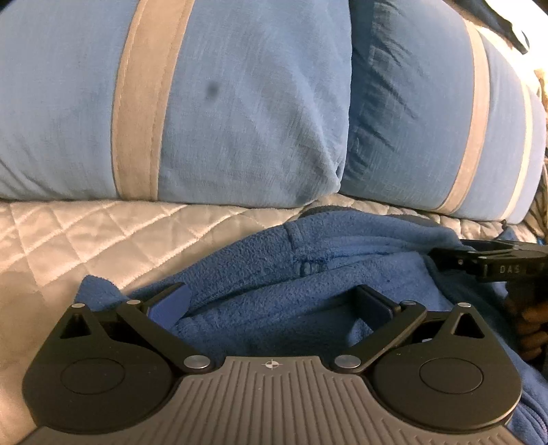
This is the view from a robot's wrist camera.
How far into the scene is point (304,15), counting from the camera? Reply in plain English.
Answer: Around 16.9 cm.
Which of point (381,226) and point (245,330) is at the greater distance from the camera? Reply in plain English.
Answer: Point (381,226) is farther.
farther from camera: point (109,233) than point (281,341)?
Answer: Yep.
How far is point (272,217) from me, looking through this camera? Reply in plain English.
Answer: About 23.4 cm from the camera.
